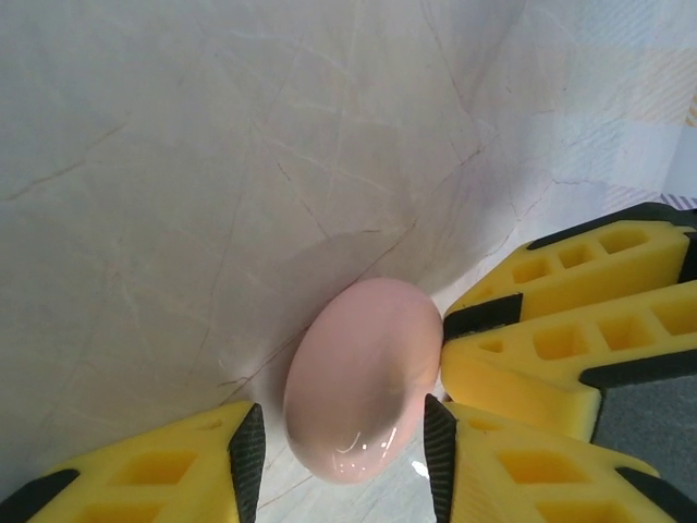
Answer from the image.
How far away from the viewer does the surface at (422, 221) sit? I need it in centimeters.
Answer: The camera is 12.2 centimeters from the surface at (422, 221).
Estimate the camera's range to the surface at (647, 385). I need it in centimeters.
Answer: Approximately 7.4 centimeters.
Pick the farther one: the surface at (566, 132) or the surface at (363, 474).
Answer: The surface at (566, 132) is further.
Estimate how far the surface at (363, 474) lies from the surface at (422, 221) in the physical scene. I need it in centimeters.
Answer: Best guess: 6.8 centimeters.
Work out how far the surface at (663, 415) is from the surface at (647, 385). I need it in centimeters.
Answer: It's about 0.8 centimeters.
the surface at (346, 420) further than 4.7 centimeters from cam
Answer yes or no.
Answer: Yes
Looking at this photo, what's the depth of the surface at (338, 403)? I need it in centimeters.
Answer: 9.0 centimeters.
